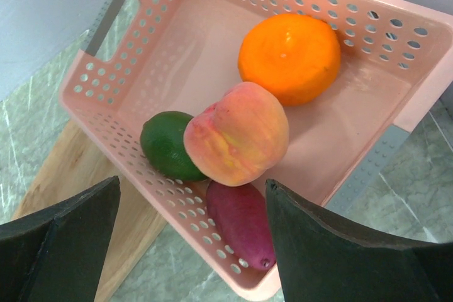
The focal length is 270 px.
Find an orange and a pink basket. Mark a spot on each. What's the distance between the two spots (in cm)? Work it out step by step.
Orange: pixel (289, 53), depth ≈ 21.6 cm
Pink basket: pixel (169, 72), depth ≈ 33.7 cm
Difference in the image plane ≈ 11.1 cm
Depth difference = 33.7 − 21.6 = 12.1 cm
Distance = √(difference in the image plane² + depth difference²) = √(11.1² + 12.1²) = 16.4 cm
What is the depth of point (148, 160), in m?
0.29
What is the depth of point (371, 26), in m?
0.19
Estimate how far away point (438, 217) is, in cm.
20.4
